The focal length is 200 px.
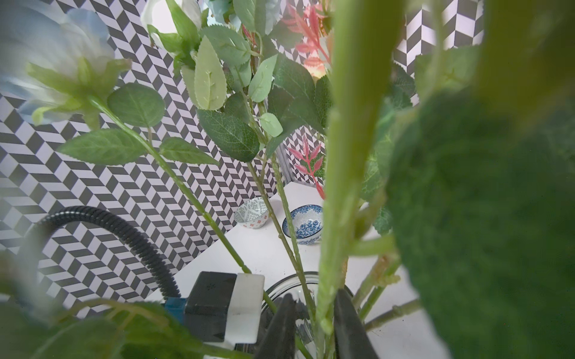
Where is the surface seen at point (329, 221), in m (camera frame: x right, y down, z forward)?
(0.011, 0.012, 0.066)

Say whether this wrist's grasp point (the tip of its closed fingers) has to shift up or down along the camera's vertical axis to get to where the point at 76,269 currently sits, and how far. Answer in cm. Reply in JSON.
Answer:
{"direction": "down", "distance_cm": 12.0}

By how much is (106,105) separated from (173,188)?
16.56 inches

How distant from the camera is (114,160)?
14.8cm

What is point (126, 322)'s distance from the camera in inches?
3.02

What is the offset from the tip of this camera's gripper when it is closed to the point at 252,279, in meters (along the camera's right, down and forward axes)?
(-0.029, 0.011, 0.042)

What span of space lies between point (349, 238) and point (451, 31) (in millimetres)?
431

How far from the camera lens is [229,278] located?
134mm

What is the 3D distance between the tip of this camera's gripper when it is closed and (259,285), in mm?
49

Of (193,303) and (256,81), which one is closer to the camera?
(193,303)

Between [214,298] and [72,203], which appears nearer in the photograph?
[214,298]

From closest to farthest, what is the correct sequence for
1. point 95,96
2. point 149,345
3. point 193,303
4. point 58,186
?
point 149,345, point 193,303, point 95,96, point 58,186

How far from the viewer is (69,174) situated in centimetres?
40.1

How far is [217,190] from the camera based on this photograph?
619mm

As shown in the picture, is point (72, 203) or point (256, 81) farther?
point (72, 203)

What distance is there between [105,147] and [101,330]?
12.7 cm

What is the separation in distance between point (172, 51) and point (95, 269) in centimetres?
53.0

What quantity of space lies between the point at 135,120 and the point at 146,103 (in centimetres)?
1.6

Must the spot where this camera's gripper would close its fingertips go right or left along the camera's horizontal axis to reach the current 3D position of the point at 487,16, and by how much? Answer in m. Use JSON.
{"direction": "right", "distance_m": 0.044}

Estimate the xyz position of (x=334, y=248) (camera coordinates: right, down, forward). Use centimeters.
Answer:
(1.4, 2.1, 7.1)

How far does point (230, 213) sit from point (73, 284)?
1.209 feet

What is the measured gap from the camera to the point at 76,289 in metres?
0.433

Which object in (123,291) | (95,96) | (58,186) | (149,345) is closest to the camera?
(149,345)

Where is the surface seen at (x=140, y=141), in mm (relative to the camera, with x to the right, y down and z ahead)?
(-120, -30, 156)

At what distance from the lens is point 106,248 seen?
45.4 centimetres

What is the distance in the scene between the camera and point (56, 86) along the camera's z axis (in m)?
0.133

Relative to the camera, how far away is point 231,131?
16.4 cm
